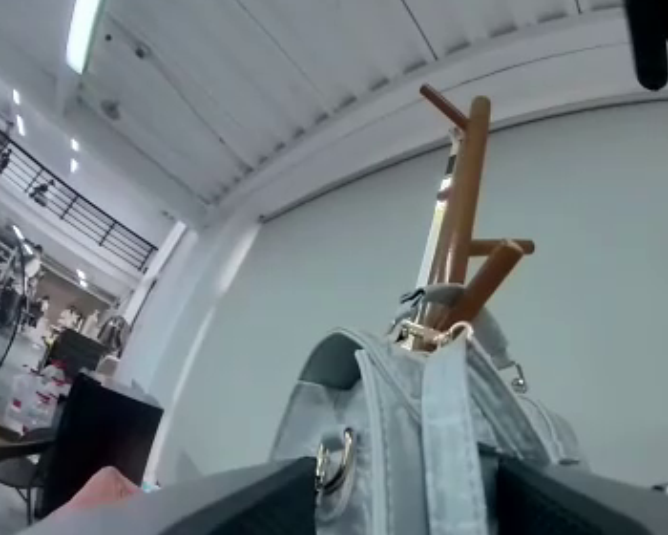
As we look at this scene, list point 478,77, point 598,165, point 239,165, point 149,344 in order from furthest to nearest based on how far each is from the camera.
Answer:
point 239,165, point 149,344, point 478,77, point 598,165

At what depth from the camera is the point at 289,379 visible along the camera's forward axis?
1.09 m

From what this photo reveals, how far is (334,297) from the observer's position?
118.8cm

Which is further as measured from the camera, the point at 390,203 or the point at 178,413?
the point at 178,413

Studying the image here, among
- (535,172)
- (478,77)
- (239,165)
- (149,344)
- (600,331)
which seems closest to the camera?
(600,331)

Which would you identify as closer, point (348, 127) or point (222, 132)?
point (348, 127)

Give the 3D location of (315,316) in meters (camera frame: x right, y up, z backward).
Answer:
(-0.078, -0.200, -1.203)

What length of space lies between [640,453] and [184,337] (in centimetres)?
228.5

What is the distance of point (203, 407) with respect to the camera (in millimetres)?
1451

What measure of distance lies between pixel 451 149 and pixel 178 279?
97.11 inches

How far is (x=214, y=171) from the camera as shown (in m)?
2.73

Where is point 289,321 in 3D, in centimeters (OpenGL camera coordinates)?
(-20.8, -24.3, -131.9)

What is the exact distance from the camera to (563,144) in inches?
33.45

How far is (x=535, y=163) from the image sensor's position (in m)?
0.89

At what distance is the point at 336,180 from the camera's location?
1831 millimetres

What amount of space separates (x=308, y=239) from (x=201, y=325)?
3.307 feet

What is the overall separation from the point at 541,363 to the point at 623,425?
0.737 ft

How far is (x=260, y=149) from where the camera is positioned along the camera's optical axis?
234.6 cm

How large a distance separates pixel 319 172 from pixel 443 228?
1.75 metres

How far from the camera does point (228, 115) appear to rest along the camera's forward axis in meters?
2.14

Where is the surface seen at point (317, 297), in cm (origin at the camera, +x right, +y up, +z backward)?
(-7.3, -12.8, -127.8)

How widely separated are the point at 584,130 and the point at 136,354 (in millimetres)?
3481
